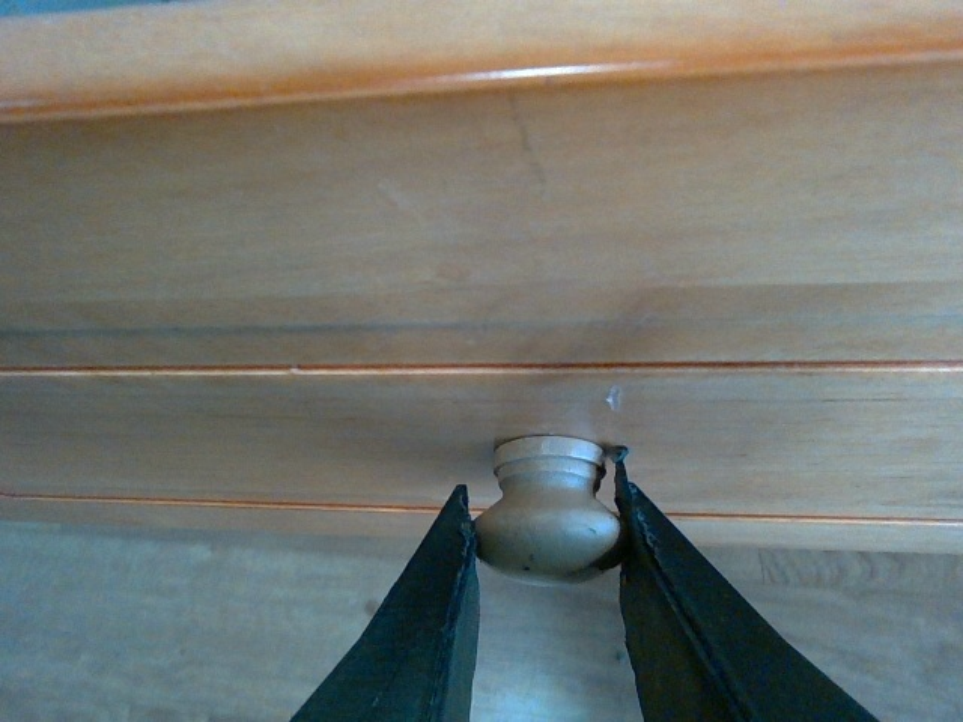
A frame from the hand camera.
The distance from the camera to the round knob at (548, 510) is 8 cm.
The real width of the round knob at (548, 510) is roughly 2 cm.
